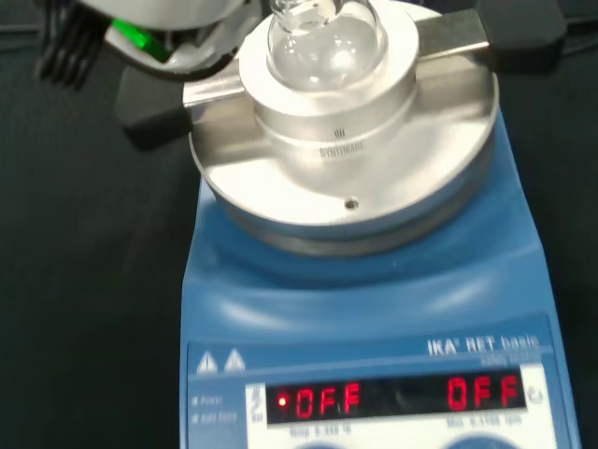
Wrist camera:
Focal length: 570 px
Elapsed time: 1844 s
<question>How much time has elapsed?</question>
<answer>1844 s</answer>
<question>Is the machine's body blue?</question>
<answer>Yes, it's blue.</answer>
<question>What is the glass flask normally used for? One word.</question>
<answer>Chemistry</answer>
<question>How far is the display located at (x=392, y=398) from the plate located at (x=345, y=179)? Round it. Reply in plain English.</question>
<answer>distance from the display located at (x=392, y=398) to the plate located at (x=345, y=179) is roughly 10 cm</answer>
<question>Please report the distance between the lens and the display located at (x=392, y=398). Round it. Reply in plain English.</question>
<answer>By my estimate, the display located at (x=392, y=398) is 25 cm from the camera.</answer>
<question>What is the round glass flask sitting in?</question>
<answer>A round metal holder</answer>
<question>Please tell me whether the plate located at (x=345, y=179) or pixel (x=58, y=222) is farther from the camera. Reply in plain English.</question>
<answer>Seen from the camera, of the plate located at (x=345, y=179) and pixel (x=58, y=222) the further one is pixel (x=58, y=222).</answer>
